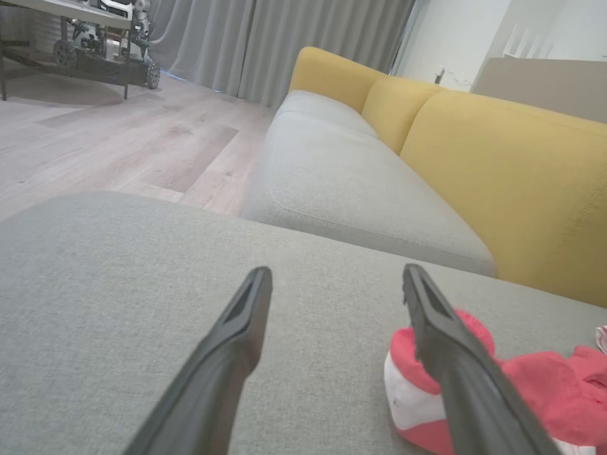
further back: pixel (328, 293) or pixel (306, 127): pixel (306, 127)
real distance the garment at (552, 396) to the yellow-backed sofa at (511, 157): 77.8 cm
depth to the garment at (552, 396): 21.1 cm
